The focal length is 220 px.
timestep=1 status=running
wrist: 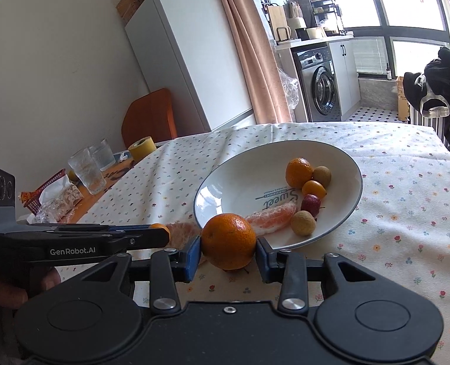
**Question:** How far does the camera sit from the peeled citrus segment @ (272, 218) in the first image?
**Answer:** 22.3 centimetres

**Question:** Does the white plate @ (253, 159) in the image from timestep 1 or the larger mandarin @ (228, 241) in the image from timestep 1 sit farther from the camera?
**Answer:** the white plate

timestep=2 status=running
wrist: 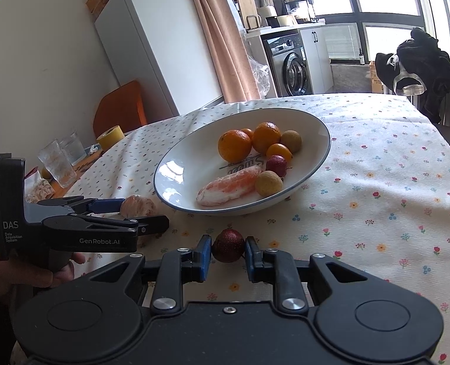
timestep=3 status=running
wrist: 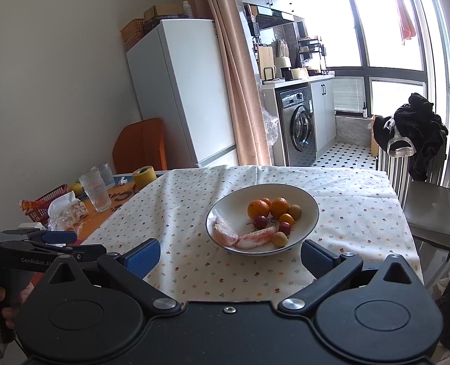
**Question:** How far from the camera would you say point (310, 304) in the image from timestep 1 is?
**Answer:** 15.1 centimetres

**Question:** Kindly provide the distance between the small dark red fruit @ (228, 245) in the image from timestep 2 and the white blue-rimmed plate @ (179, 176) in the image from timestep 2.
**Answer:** 16.1 centimetres

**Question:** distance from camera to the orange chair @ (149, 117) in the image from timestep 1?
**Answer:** 120.0 centimetres

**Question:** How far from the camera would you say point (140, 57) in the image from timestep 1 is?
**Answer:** 117.5 centimetres

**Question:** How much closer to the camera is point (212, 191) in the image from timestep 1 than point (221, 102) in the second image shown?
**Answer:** 93.2 centimetres

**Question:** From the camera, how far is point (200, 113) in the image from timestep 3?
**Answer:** 120.3 centimetres

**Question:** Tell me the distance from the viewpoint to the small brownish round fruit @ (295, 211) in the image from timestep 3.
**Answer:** 39.2 centimetres

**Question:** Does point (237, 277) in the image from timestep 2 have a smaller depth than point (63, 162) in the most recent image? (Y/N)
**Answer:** Y

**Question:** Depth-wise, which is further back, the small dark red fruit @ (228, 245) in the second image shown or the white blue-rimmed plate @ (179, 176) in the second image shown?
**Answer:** the white blue-rimmed plate

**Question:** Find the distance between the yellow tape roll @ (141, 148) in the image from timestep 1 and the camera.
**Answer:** 60.4 centimetres

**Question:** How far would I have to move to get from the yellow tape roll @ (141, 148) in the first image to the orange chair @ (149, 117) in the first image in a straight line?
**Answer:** 68.8 centimetres

